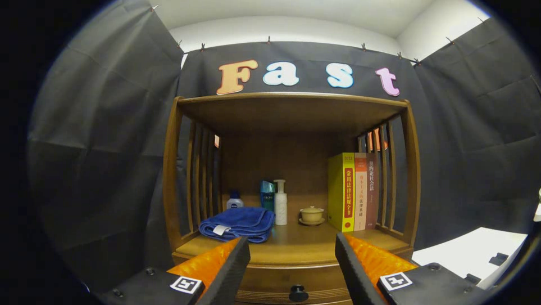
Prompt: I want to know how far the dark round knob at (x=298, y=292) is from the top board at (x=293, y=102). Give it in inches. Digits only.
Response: 19

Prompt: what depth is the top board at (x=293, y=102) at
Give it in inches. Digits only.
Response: 16

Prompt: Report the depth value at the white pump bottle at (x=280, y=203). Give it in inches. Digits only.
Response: 24

